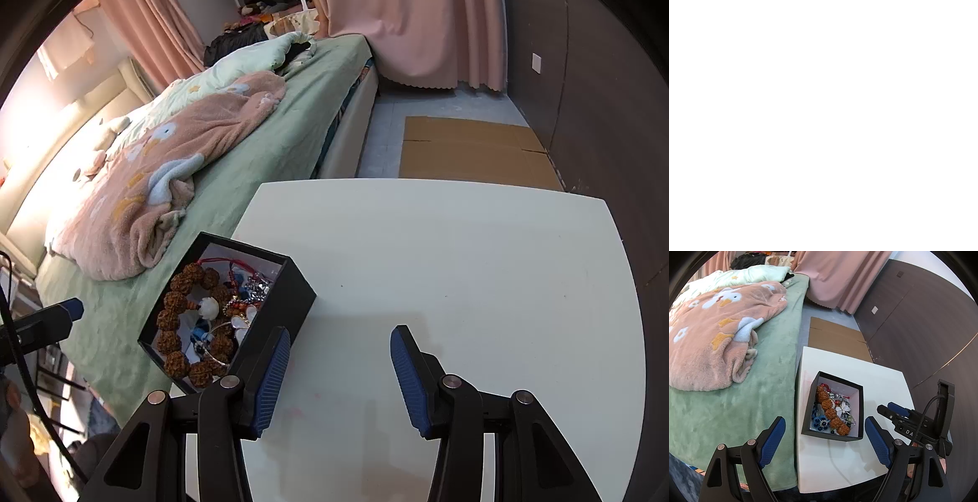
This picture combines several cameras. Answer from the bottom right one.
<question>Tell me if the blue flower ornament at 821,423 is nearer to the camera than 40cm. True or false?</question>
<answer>True</answer>
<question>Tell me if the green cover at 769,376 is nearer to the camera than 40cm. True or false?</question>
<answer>True</answer>
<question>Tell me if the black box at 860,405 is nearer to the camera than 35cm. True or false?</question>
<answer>True</answer>
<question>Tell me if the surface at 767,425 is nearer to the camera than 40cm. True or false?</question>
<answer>True</answer>
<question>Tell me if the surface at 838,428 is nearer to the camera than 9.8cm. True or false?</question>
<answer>False</answer>
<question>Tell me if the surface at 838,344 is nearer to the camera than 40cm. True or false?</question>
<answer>False</answer>
